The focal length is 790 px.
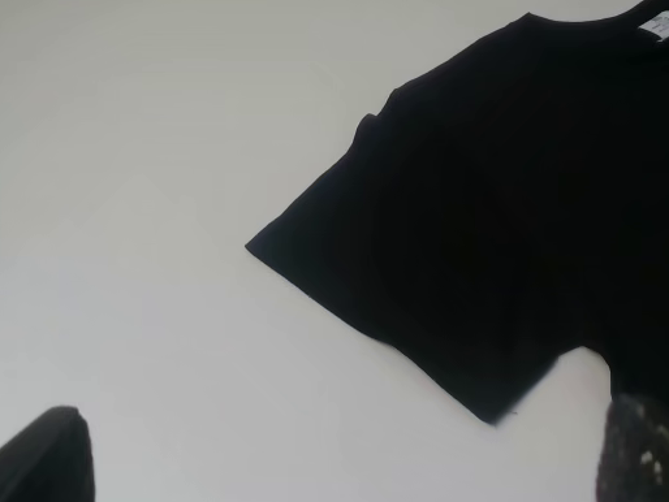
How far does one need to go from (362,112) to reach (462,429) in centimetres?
24.7

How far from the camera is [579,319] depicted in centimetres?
44.1

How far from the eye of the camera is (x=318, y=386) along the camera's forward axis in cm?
42.6

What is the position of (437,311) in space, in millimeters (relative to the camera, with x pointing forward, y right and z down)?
(441, 57, 33)

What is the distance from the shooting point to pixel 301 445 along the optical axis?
0.405 meters

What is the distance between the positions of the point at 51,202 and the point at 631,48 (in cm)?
41.2

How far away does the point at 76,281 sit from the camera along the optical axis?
0.471 meters

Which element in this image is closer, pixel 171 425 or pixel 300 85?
pixel 171 425

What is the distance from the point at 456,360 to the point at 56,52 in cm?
39.4

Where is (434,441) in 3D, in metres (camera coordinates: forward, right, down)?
(0.407, 0.050, 0.096)

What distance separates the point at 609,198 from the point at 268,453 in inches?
9.69

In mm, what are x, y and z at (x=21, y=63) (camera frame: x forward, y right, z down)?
(601, -240, -144)

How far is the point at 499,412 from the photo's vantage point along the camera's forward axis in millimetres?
410

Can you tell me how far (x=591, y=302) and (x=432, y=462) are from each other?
0.432ft

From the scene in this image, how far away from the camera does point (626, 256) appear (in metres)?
0.467

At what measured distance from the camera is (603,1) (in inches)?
25.05

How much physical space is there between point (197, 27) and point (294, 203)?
0.696 ft

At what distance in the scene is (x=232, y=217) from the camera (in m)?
0.502

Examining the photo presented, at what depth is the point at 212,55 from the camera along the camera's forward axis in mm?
605
